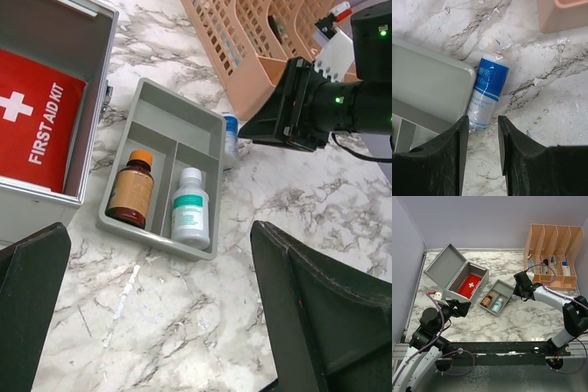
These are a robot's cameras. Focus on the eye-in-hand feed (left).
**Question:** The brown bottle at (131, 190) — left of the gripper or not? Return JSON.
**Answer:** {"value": true}

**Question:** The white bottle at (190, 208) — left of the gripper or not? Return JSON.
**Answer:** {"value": false}

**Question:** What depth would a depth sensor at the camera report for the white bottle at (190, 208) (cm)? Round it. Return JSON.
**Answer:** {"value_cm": 40}

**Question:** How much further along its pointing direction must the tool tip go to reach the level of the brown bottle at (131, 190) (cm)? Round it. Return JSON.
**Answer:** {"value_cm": 15}

